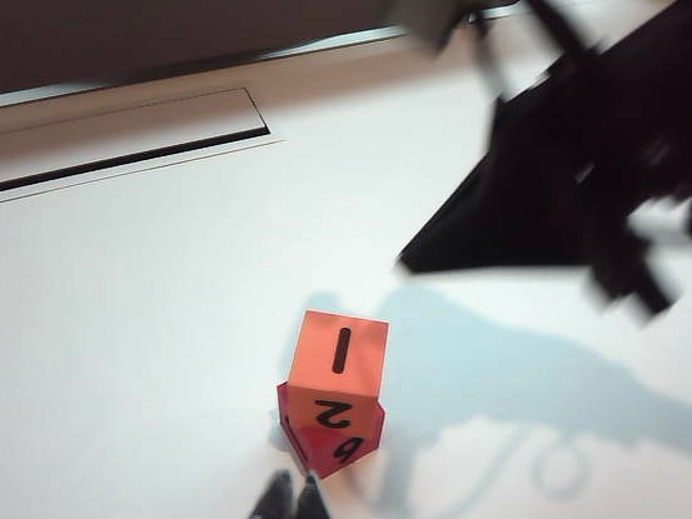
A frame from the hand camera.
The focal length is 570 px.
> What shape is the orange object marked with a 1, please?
A cube.
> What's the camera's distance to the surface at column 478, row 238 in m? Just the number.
0.239
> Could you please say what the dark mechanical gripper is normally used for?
It is normally used for grasping and moving objects.
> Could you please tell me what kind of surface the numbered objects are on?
They are on a smooth, pale white surface.
